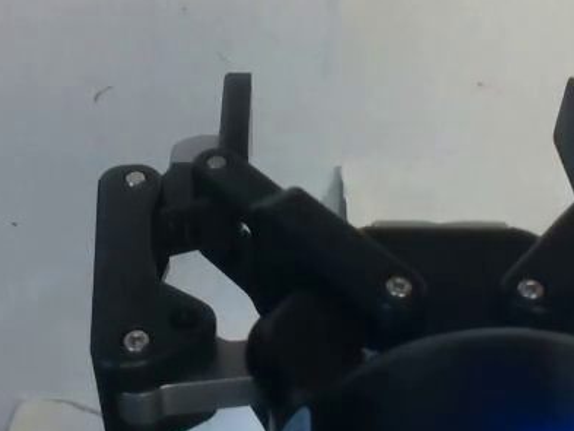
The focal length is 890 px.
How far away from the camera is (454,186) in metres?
0.566

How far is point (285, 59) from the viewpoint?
51.7 cm

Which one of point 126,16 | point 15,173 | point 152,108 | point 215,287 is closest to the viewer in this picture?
point 126,16

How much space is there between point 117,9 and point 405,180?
205mm

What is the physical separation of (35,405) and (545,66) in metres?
0.480

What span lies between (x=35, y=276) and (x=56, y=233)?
0.047m

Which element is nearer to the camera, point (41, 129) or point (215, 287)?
point (41, 129)

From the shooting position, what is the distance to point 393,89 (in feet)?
1.723

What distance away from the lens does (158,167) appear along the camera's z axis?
57.1cm

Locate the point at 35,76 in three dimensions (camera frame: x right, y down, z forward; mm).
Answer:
(-150, -83, 535)

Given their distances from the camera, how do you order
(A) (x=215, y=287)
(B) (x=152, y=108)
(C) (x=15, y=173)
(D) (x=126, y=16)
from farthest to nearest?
(A) (x=215, y=287)
(C) (x=15, y=173)
(B) (x=152, y=108)
(D) (x=126, y=16)

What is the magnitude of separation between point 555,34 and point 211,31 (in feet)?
0.635

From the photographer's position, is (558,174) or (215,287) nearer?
(558,174)

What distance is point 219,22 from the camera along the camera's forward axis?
1.657 feet

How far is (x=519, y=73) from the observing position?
0.513 meters

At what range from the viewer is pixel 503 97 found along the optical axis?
52.3 cm

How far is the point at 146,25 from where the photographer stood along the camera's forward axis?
1.669ft

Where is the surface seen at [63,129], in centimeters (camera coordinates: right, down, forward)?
(-14.0, -5.4, 55.9)

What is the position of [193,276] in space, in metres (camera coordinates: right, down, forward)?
(-0.067, 0.044, 0.634)

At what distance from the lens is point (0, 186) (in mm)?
591

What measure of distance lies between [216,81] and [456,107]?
0.472 ft

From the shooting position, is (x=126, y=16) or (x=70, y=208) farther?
(x=70, y=208)
